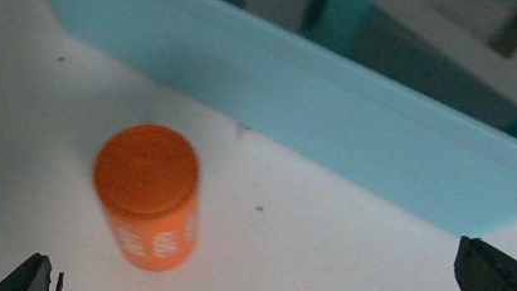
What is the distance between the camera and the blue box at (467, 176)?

0.227 m, roughly.

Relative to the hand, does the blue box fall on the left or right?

It's right for the blue box.

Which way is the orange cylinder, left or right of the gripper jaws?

My answer: left.

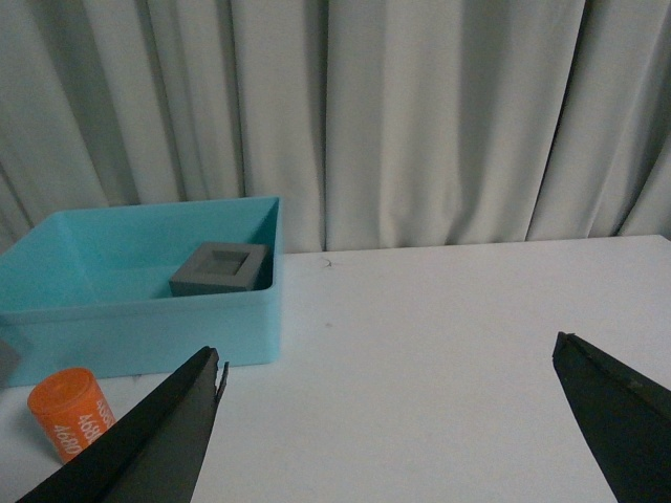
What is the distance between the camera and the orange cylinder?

0.312 m, roughly.

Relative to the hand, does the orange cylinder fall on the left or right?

It's left for the orange cylinder.

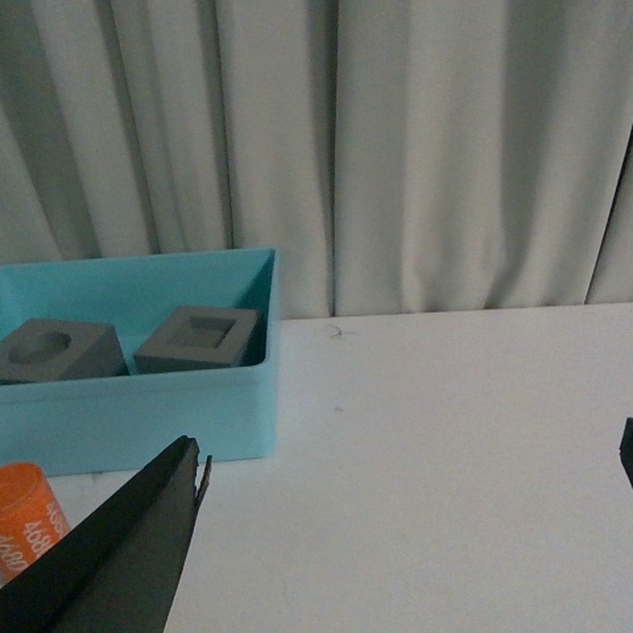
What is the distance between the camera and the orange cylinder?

0.312 m, roughly.

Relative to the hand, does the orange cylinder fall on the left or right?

It's left for the orange cylinder.

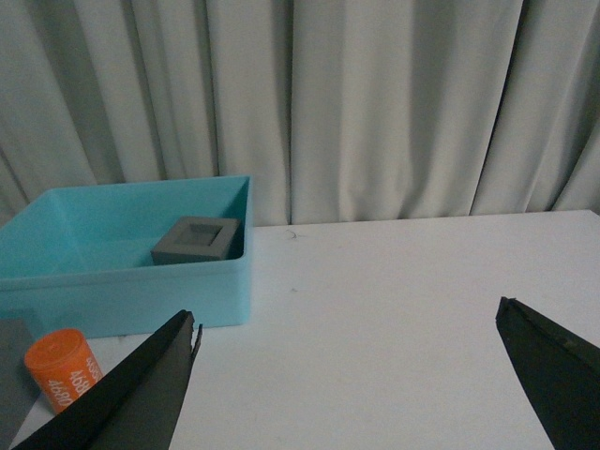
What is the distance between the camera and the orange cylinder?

0.312 m, roughly.

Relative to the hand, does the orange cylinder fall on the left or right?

It's left for the orange cylinder.

